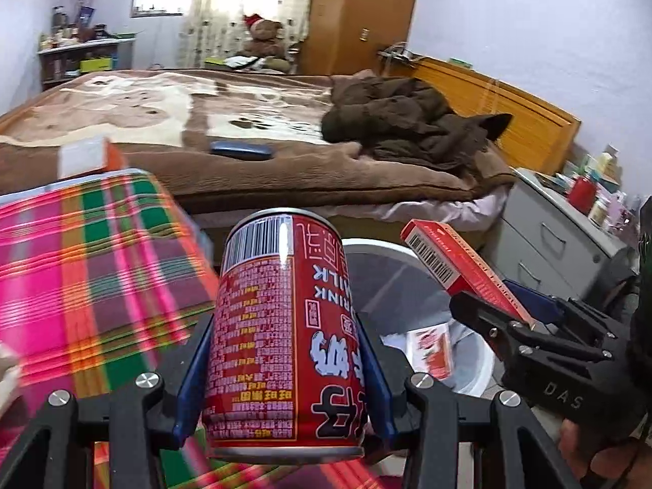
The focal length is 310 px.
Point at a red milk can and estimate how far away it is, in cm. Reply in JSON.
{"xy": [288, 337], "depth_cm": 8.1}
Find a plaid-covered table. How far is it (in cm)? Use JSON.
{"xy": [49, 276], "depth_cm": 25.0}
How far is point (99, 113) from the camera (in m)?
0.825
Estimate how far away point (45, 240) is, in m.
0.287
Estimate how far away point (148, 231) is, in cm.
33.3
